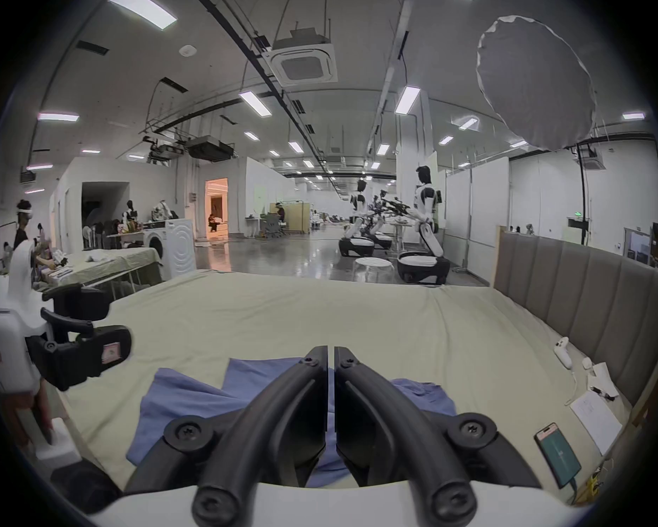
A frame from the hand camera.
camera depth of the spot at pixel [174, 340] = 0.46 m
the spot at pixel [439, 260] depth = 2.39 m
foreground pick, the spot at pixel [178, 188] vs the spot at pixel [194, 317] = the spot at pixel [194, 317]
farther object (the spot at pixel [238, 386] | the spot at pixel [418, 282]) = the spot at pixel [418, 282]
lens-to-spot at pixel [316, 108] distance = 6.36 m
